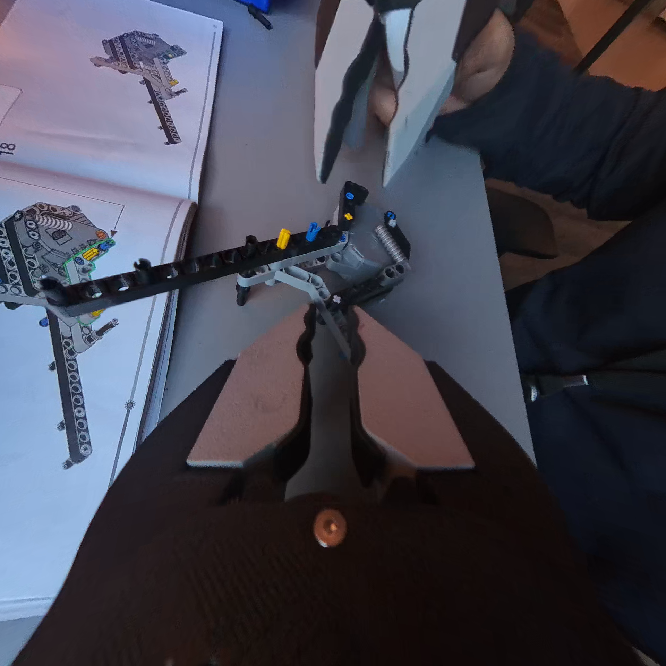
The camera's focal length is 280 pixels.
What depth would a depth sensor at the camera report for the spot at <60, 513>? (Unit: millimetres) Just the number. 109
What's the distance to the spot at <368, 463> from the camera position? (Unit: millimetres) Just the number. 73
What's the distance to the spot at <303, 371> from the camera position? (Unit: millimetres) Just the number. 91
